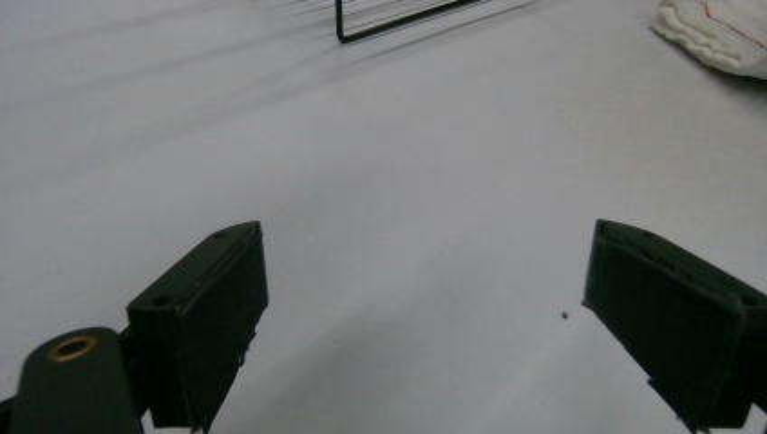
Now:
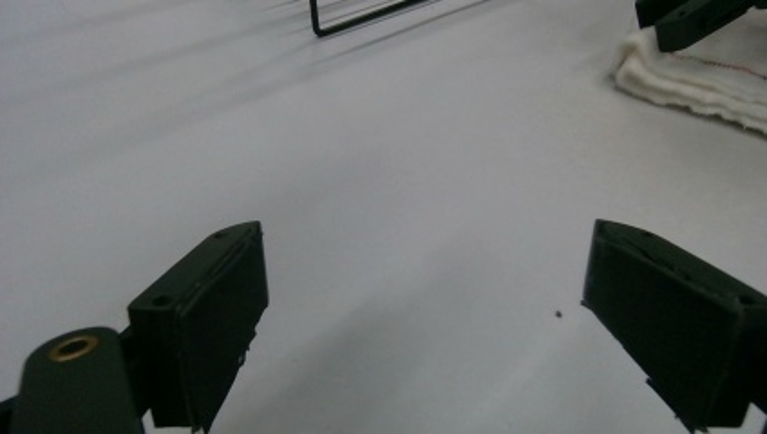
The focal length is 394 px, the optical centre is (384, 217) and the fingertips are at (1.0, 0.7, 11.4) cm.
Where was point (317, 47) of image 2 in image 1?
[340, 53]
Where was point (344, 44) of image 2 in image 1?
[368, 49]
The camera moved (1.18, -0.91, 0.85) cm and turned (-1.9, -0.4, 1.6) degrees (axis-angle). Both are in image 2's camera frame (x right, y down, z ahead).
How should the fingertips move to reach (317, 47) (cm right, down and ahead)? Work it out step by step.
Same point in image 1: (340, 53)
Lens distortion: small
Corrected for the turn = (340, 53) rotated by (1.9, 0.4, -1.6) degrees = (337, 39)
Disparity in x = 337 - 317 = 20 px
Pixels from centre = 337 - 384 = -47 px
Depth = (focal length × move right - pixels from centre × move ahead) / disparity = (394 × 1.18 - (-47) × 0.85) / 20 = (464.92 - (-39.95)) / 20 = 504.87 / 20 = 25.2 cm
Right of the camera = (x - centre x) × depth / focal length = (317 - 384) × 25.2 / 394 = -4.3 cm
Down from the camera = (y - centre y) × depth / focal length = (47 - 217) × 25.2 / 394 = -10.9 cm
From the fingertips = (right, down, depth) - fingertips = (-4.3, -10.9, 25.2) - (1.0, 0.7, 11.4) = (-5.3, -11.6, 13.8) cm
Between the fingers? no
